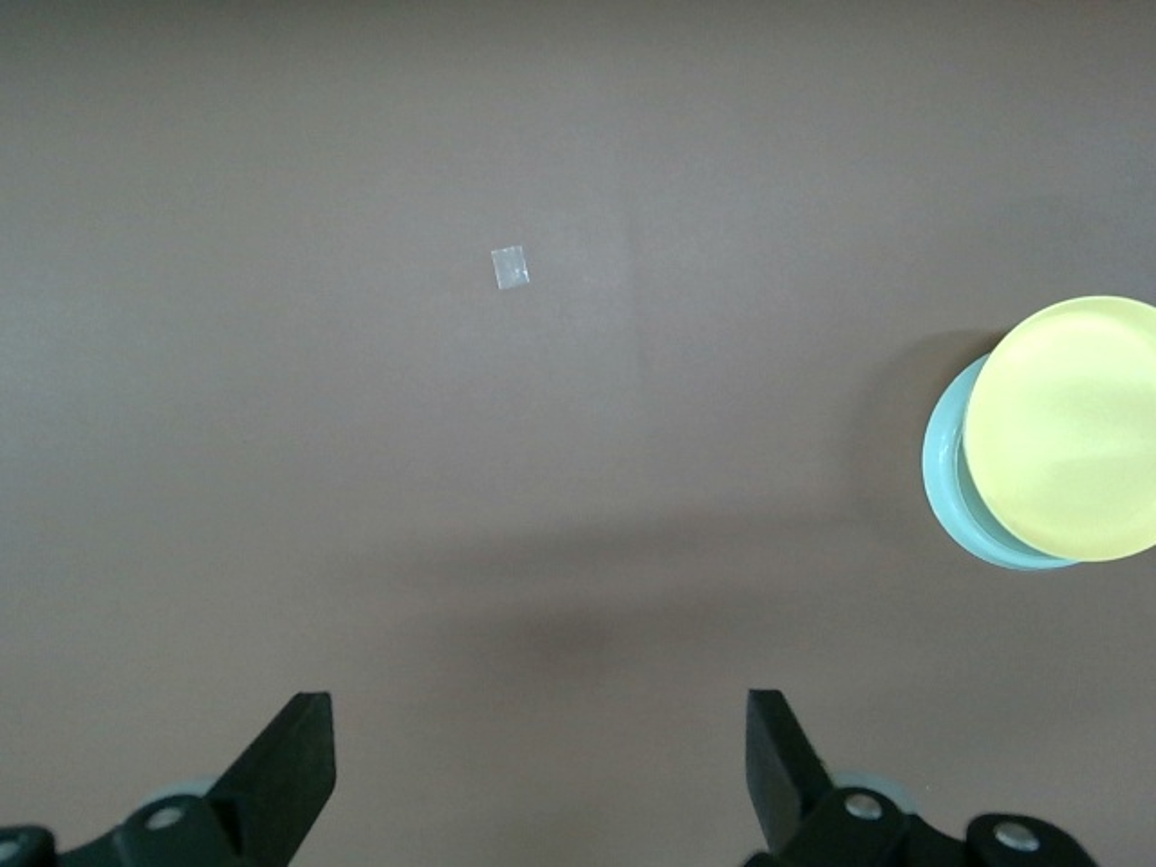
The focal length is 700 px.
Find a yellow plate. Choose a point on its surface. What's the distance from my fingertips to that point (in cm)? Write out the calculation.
Where the fingertips would meet: pixel (539, 706), depth ≈ 16.4 cm
Yellow plate: pixel (1061, 410), depth ≈ 47.3 cm
Ahead = object depth - fingertip depth = 47.3 - 16.4 = 30.9 cm
Right of the fingertips ≈ 33.6 cm
Down from the fingertips ≈ -8.3 cm
Straight-line distance = sqrt(ahead^2 + right^2 + down^2) = sqrt(30.9^2 + 33.6^2 + (-8.3)^2) = 46.4 cm
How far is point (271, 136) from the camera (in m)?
0.532
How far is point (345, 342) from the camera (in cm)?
54.4
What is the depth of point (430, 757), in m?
0.571
